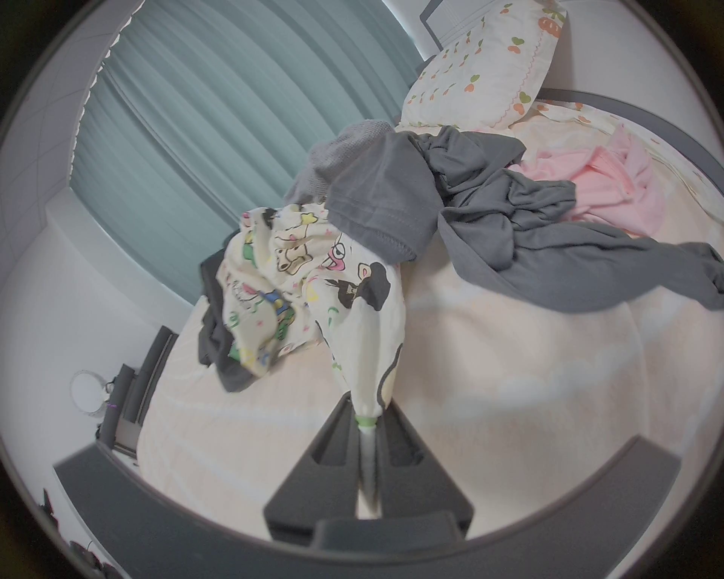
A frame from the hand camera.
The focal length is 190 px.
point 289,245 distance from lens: 20.2 centimeters.
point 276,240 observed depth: 20.6 centimeters.
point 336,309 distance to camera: 10.6 centimeters.
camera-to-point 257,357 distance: 17.9 centimeters.
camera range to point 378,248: 12.4 centimeters.
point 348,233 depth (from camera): 14.1 centimeters.
